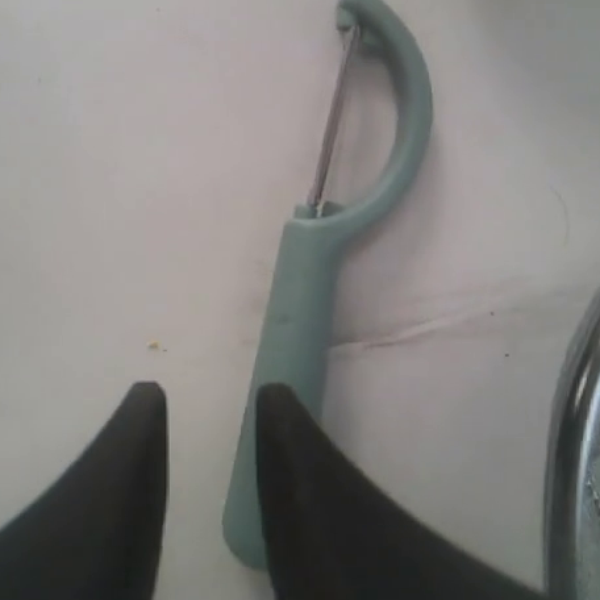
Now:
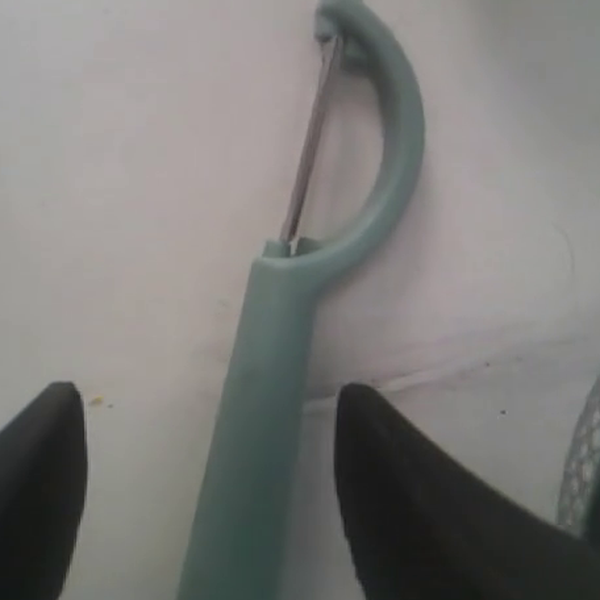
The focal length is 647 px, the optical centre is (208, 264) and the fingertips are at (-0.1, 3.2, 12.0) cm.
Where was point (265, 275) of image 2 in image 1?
[295, 235]
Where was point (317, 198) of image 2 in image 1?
[340, 167]
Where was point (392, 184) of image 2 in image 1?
[405, 155]
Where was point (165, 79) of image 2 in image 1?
[206, 67]
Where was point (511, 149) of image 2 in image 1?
[512, 123]
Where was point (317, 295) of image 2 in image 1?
[340, 252]
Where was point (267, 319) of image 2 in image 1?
[298, 271]
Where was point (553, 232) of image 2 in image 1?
[550, 196]
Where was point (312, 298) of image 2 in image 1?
[336, 254]
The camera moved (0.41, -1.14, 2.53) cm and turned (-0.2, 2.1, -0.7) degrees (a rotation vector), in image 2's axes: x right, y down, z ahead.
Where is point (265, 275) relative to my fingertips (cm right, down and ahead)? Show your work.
Same point in image 1: (295, 235)
Lens distortion: small
Corrected for the turn = (295, 235) rotated by (0.2, -2.1, 0.7) degrees = (271, 234)
Disparity in y = 234 − 275 = -41 px
Pixels from centre = 234 − 264 = -30 px
Depth = (focal length × move down − pixels from centre × move ahead) / disparity = (647 × (-1.14) − (-30) × 2.53) / (-41) = (-737.58 − (-75.9)) / (-41) = -661.68 / (-41) = 16.1 cm
Right of the camera = (x − centre x) × depth / focal length = (265 − 208) × 16.1 / 647 = 1.4 cm
Down from the camera = (y − centre y) × depth / focal length = (275 − 264) × 16.1 / 647 = 0.3 cm
Offset = (right, down, depth) − fingertips = (1.4, 0.3, 16.1) − (-0.1, 3.2, 12.0) = (1.5, -2.9, 4.1) cm
Would closing now pinch that exact spot? no
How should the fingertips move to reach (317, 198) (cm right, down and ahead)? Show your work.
Same point in image 1: (340, 167)
Lens distortion: small
Corrected for the turn = (340, 167) rotated by (0.2, -2.1, 0.7) degrees = (317, 167)
Disparity in y = 167 − 198 = -31 px
Pixels from centre = 167 − 264 = -97 px
Depth = (focal length × move down − pixels from centre × move ahead) / disparity = (647 × (-1.14) − (-97) × 2.53) / (-31) = (-737.58 − (-245.41)) / (-31) = -492.17 / (-31) = 15.9 cm
Right of the camera = (x − centre x) × depth / focal length = (317 − 208) × 15.9 / 647 = 2.7 cm
Down from the camera = (y − centre y) × depth / focal length = (198 − 264) × 15.9 / 647 = -1.6 cm
Offset = (right, down, depth) − fingertips = (2.7, -1.6, 15.9) − (-0.1, 3.2, 12.0) = (2.8, -4.8, 3.9) cm
Would closing now pinch that exact spot? no
